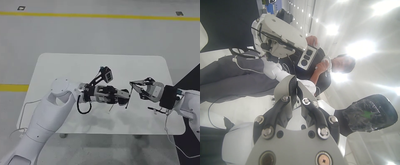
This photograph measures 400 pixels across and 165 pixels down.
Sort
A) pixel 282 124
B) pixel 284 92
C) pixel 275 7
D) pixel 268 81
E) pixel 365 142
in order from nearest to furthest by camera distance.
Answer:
pixel 282 124 < pixel 284 92 < pixel 268 81 < pixel 365 142 < pixel 275 7

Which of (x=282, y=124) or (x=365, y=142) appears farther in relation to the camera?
(x=365, y=142)

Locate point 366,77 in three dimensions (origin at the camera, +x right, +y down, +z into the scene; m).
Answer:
(3.474, -0.288, 3.595)

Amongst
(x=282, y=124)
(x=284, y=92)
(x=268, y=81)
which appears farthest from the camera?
(x=268, y=81)

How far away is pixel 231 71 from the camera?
62.7cm

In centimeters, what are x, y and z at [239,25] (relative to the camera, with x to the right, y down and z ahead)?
(-44.4, -44.3, 53.3)

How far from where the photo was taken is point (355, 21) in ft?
10.933

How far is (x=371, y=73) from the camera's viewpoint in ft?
11.208

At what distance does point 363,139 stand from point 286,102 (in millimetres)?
6026

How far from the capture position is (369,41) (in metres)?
3.171

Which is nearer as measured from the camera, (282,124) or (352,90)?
(282,124)

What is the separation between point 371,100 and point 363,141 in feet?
18.515

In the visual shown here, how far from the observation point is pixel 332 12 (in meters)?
4.056

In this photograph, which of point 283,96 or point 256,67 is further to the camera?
point 256,67

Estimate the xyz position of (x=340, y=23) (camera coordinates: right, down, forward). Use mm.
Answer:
(2431, -3318, 3953)

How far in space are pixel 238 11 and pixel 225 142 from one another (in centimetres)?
82.1

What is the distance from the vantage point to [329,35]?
15.325 feet

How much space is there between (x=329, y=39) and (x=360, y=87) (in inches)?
135.90

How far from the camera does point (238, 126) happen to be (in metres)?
0.434

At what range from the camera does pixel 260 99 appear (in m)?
3.087

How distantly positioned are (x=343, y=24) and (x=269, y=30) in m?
5.559

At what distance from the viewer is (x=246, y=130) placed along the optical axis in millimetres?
395

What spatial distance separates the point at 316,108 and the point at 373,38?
16.074 feet
